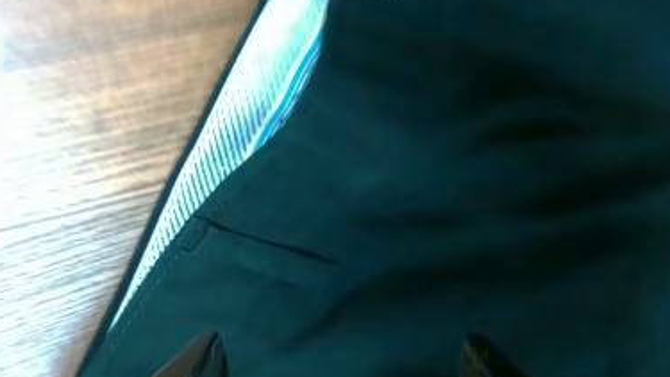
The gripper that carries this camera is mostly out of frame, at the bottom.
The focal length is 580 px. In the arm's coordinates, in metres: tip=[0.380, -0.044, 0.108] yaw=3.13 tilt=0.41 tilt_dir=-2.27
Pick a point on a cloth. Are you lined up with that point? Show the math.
Cloth: at (586, 165)
Spot straight below the gripper: (261, 209)
Offset right in the picture ≈ 0.124 m
Offset up in the picture ≈ 0.012 m
Picture right, in the arm's axes = (cos(yaw), sin(yaw)) = (cos(3.13), sin(3.13)) = (-1.000, 0.012)
Picture up, in the arm's axes = (-sin(yaw), cos(yaw)) = (-0.012, -1.000)
Move = offset right · picture right + offset up · picture up = 0.124 · (-1.000, 0.012) + 0.012 · (-0.012, -1.000) = (-0.124, -0.011) m
Goal = tip + move = (0.380, -0.044) + (-0.124, -0.011) = (0.256, -0.055) m
Length of the move = √((-0.124)² + (-0.011)²) = 0.124 m
Lined up (within 0.02 m)? 0.124 ≥ 0.02, so no
